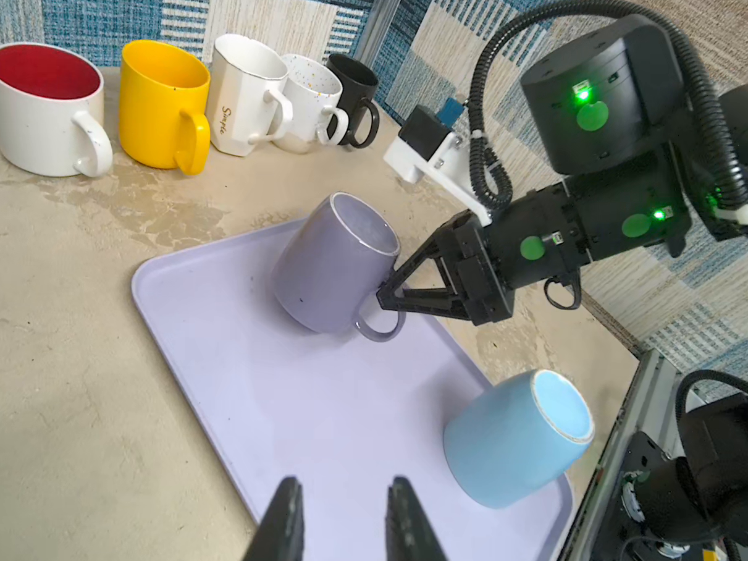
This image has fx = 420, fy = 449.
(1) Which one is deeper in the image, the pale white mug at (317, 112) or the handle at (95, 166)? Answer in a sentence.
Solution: The pale white mug lies farther out.
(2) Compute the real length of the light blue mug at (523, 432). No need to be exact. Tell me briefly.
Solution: Around 123 millimetres long.
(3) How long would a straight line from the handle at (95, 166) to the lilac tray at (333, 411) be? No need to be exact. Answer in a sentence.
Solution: I'd say 296 millimetres.
